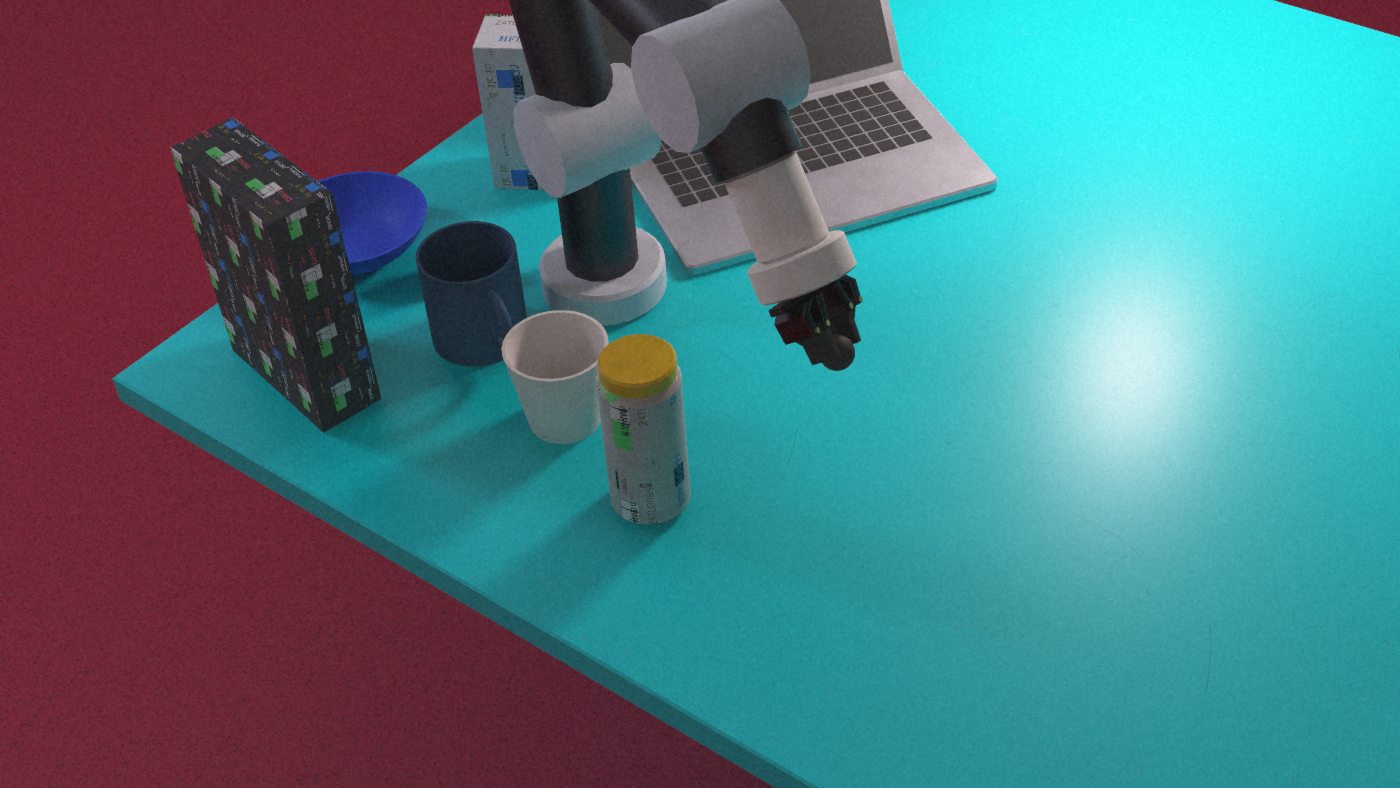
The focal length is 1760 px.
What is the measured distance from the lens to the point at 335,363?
4.782 ft

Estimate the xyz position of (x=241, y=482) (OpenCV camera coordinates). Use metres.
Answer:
(-0.598, 0.115, 2.301)

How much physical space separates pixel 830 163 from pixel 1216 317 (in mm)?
399

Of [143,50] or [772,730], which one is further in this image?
[143,50]

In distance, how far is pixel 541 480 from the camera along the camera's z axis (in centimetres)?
143.5

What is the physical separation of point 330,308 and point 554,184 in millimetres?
213

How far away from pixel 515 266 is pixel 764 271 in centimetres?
34.0

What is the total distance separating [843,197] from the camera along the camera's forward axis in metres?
1.673

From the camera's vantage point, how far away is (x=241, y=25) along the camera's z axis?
3.141 metres

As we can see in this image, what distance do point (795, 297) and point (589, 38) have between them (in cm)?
33.8

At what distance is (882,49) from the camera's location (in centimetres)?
181.8

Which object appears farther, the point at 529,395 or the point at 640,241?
the point at 640,241

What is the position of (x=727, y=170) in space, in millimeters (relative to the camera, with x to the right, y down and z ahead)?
(19, -155, 1226)

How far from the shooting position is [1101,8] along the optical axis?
1.917m

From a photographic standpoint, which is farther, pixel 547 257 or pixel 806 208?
pixel 547 257

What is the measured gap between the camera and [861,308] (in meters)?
1.572

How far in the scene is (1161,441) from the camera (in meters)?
1.432
